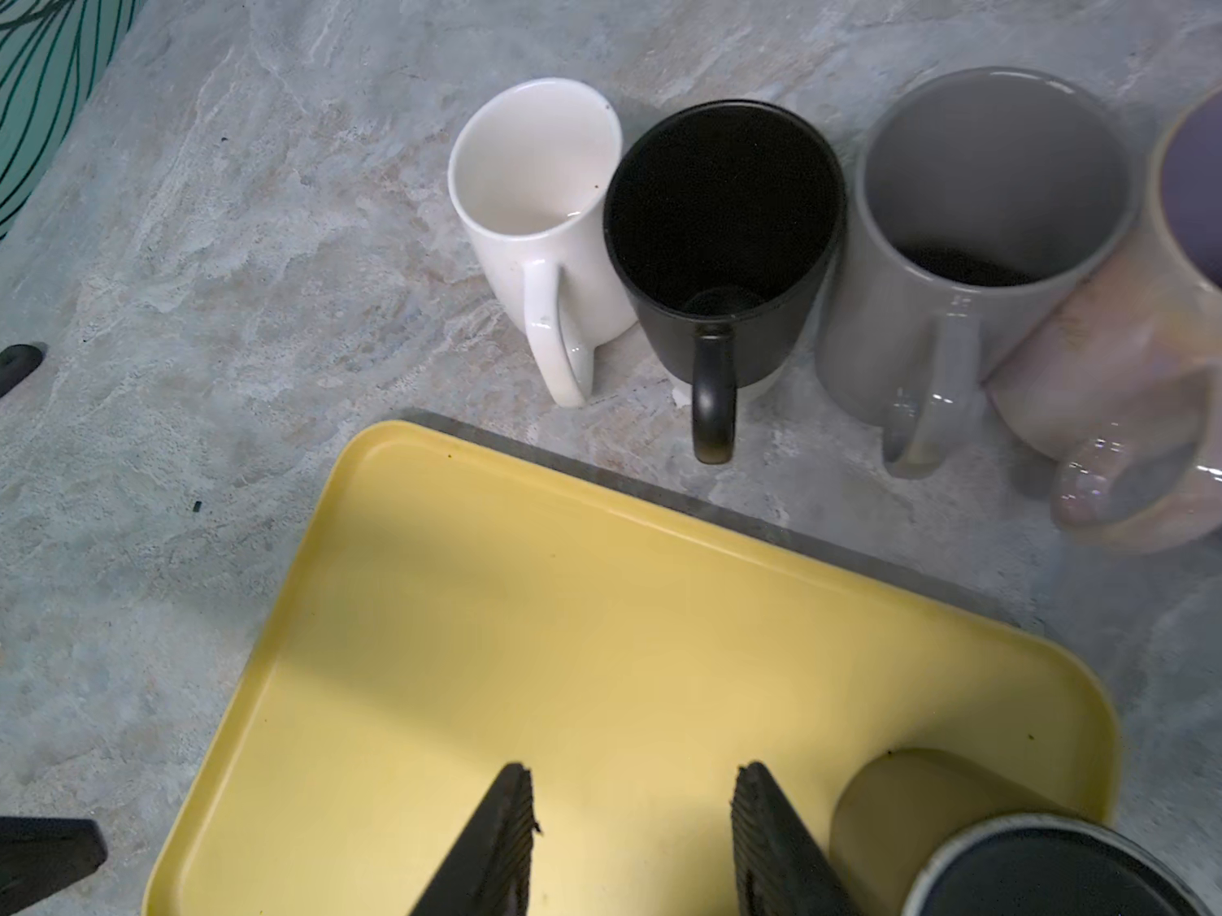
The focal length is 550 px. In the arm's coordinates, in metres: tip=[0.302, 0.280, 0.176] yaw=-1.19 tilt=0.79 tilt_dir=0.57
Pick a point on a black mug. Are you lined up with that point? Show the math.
Black mug: at (722, 212)
Where the gripper would land if lowered vertically: (690, 710)
Error right in the picture ≈ 0.027 m
Error up in the picture ≈ 0.201 m
Picture right, in the arm's axes = (cos(yaw), sin(yaw)) = (cos(-1.19), sin(-1.19)) = (0.372, -0.928)
Picture up, in the arm's axes = (-sin(yaw), cos(yaw)) = (0.928, 0.372)
Move = error right × picture right + error up × picture up = 0.027 × (0.372, -0.928) + 0.201 × (0.928, 0.372) = (0.197, 0.050) m
Target = tip + move = (0.302, 0.280) + (0.197, 0.050) = (0.499, 0.330) m
Distance to move = √(0.197² + 0.050²) = 0.203 m
Lined up (within 0.02 m)? 0.203 ≥ 0.02, so no
